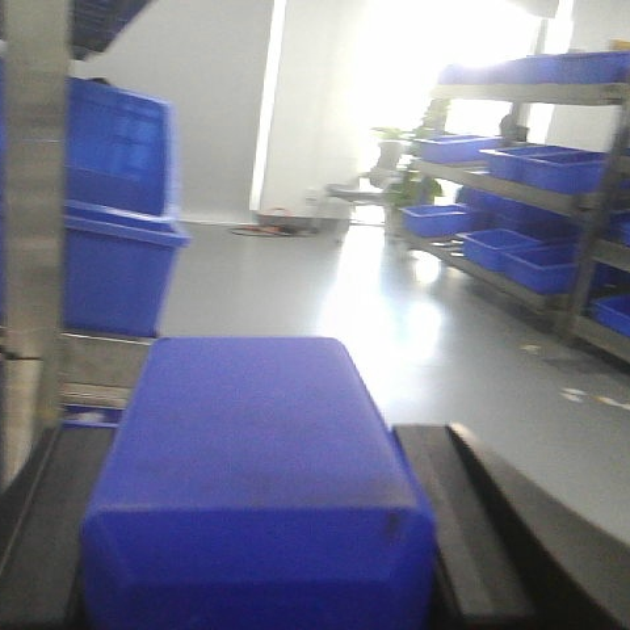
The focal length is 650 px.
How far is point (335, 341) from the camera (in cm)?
12.4
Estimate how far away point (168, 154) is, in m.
0.995
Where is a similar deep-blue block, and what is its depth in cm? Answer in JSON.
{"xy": [253, 487], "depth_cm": 7.9}
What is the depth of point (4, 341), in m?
0.795
